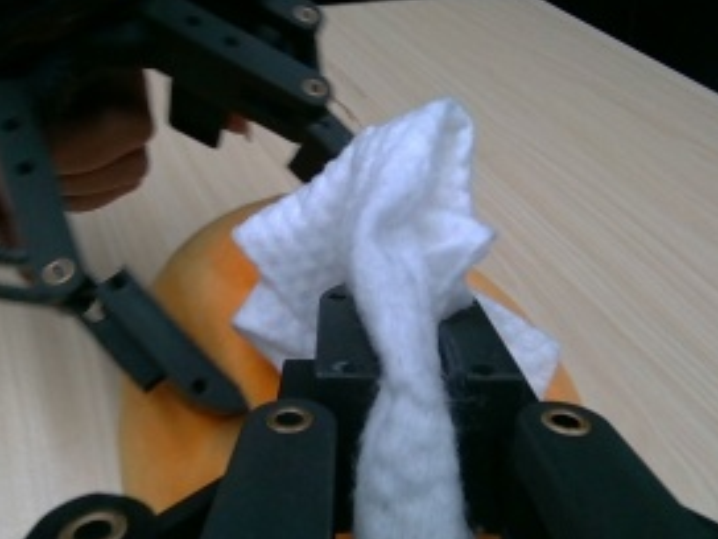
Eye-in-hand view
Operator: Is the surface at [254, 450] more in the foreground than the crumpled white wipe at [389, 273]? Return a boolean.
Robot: True
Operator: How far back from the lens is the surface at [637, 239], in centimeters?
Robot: 34.3
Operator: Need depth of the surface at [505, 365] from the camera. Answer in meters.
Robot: 0.077
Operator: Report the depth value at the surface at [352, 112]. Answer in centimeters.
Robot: 41.2
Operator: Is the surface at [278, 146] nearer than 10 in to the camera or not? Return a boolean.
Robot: False
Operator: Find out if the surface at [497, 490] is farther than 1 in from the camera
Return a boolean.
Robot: True
